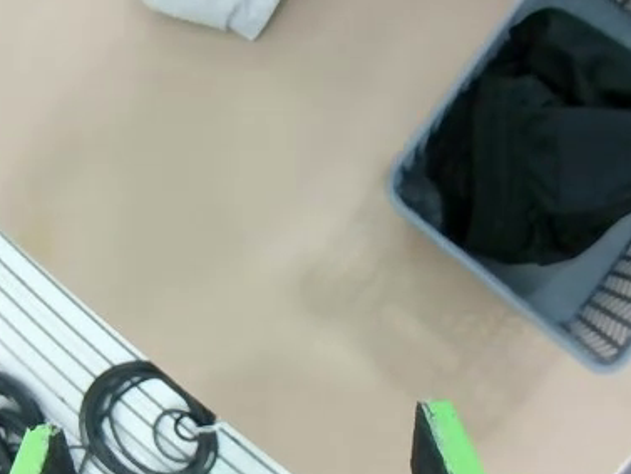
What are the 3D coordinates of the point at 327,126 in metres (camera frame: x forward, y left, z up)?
(0.538, -0.011, 0.098)

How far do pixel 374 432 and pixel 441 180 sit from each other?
24.9cm

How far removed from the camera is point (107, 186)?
1.841 ft

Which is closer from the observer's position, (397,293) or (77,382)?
(397,293)

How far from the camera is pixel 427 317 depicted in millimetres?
536

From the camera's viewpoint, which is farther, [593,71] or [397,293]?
[397,293]

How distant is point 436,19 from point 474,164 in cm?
17.9

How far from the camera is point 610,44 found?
0.384m

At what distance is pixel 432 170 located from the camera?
44.2 centimetres

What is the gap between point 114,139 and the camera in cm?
55.9

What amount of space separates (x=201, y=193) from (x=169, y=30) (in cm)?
16.1

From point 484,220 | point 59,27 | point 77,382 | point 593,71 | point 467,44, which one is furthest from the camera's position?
point 77,382

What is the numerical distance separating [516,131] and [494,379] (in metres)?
0.248

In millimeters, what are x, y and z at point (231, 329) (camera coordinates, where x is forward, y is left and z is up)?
(555, 77, -85)

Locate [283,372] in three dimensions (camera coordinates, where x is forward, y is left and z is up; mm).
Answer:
(551, 29, -125)

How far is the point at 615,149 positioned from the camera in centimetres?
37.0

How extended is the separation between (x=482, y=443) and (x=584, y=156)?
0.294 m

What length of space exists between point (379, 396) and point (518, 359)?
0.435 feet

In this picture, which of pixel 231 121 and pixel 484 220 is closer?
pixel 484 220

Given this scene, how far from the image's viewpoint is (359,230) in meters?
0.539

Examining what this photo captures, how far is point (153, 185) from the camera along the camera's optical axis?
1.825 ft

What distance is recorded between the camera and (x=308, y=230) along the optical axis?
0.544 meters

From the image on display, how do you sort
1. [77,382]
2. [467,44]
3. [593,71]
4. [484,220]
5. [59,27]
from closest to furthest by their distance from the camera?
[593,71], [484,220], [467,44], [59,27], [77,382]
